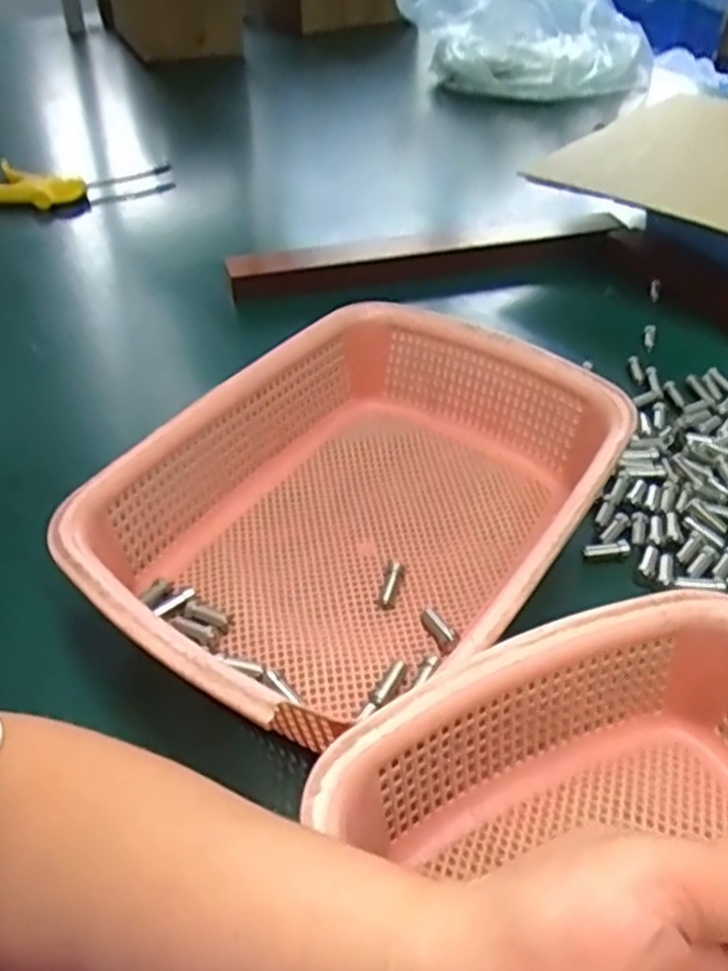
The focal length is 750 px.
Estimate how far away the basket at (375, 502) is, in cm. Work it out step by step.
Opposite edges: (158, 661), (571, 361)
Physical size: about 28.4 cm
Size in pixels = sqrt((571 - 158)^2 + (661 - 361)^2) = 510 px
Depth = focal length * physical size / size in pixels = 750 * 28.4 / 510 = 41.8 cm
